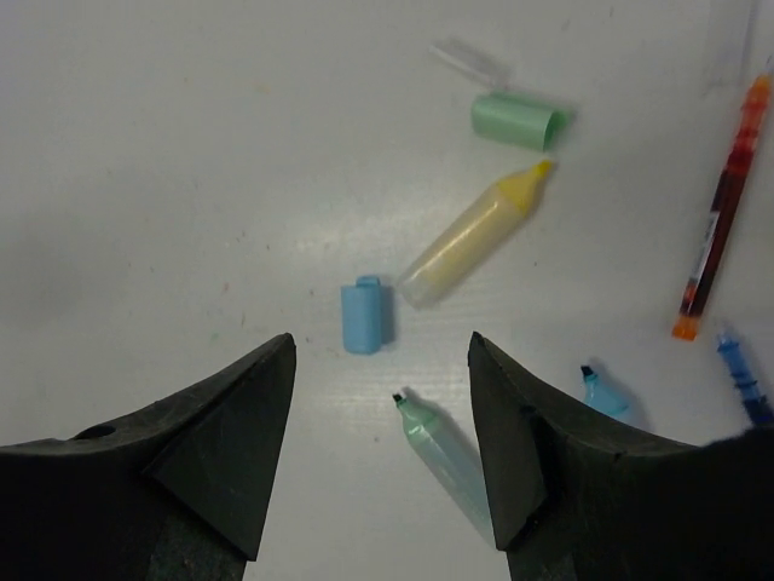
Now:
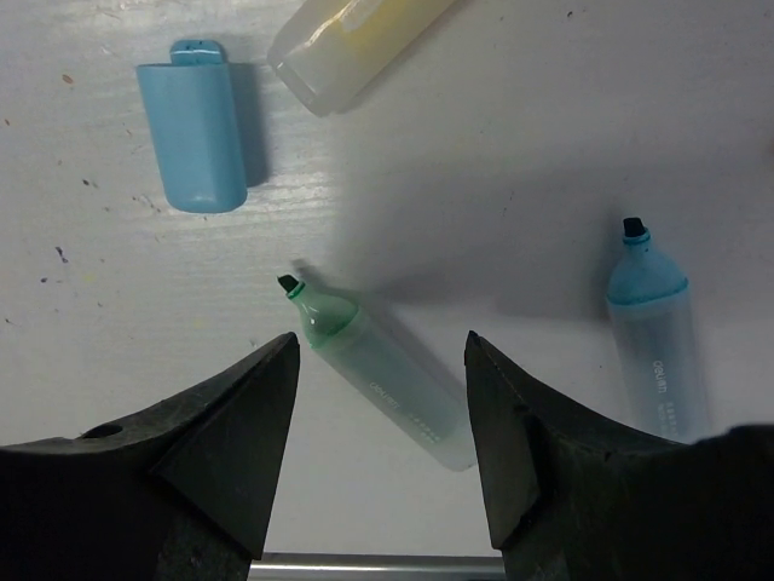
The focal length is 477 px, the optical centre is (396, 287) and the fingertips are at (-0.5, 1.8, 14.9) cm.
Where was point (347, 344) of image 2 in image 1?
[426, 438]
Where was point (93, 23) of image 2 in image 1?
[326, 268]
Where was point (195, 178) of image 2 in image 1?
[357, 337]
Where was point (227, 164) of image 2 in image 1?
[373, 330]
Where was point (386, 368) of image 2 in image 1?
[449, 458]
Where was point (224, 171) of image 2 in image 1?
[371, 334]
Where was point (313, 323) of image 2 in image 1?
[408, 423]
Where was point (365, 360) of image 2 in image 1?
[438, 450]
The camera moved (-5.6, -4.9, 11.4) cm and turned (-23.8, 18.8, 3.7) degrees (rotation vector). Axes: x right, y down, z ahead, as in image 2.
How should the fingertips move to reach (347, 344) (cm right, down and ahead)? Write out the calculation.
Match in image 1: (426, 438)
Lens distortion: small
With the camera's turn undone = (426, 438) rotated by (23.8, -18.8, -3.7) degrees = (270, 238)
Parallax in y = 238 - 344 = -106 px
Pixels from centre = 238 - 287 = -49 px
Depth = (focal length * move down - pixels from centre * move ahead) / parallax = (477 * (-4.9) - (-49) * 11.4) / (-106) = (-2337.3 - (-558.6)) / (-106) = -1778.7 / (-106) = 16.8 cm
Right of the camera = (x - centre x) * depth / focal length = (347 - 396) * 16.8 / 477 = -1.7 cm
Down from the camera = (y - centre y) * depth / focal length = (344 - 287) * 16.8 / 477 = 2.0 cm
Offset = (right, down, depth) - fingertips = (-1.7, 2.0, 16.8) - (-0.5, 1.8, 14.9) = (-1.2, 0.2, 1.9) cm
Between the fingers? maybe
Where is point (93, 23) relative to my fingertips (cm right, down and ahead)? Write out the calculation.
Match in image 1: (326, 268)
Lens distortion: small, but the shift is too small to rely on once the turn is undone
Depth ≈ 13.0 cm
Right of the camera ≈ -8.4 cm
Down from the camera ≈ -7.3 cm
Offset = (right, down, depth) - fingertips = (-8.4, -7.3, 13.0) - (-0.5, 1.8, 14.9) = (-7.9, -9.1, -1.9) cm
Between the fingers? no
